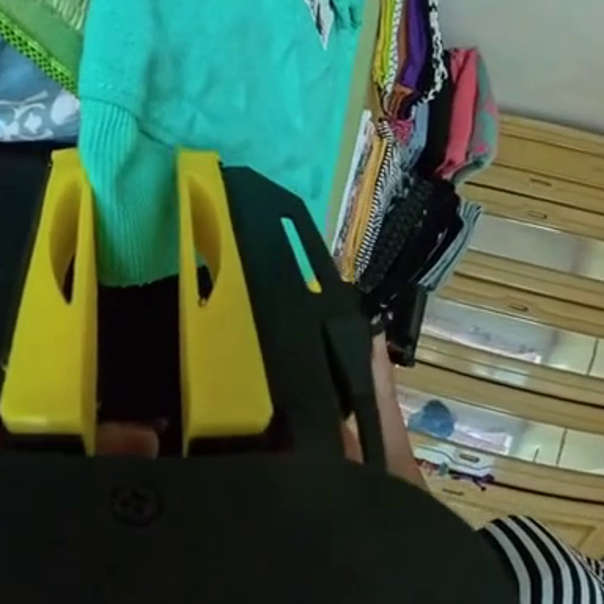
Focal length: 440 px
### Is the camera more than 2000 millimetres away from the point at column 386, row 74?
No.

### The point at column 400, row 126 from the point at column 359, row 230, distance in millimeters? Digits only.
633

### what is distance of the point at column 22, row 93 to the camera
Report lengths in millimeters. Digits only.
146

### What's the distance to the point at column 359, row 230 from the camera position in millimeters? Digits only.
1109

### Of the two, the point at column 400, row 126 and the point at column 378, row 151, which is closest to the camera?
point at column 378, row 151

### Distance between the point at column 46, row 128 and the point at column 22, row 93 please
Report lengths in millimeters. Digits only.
27

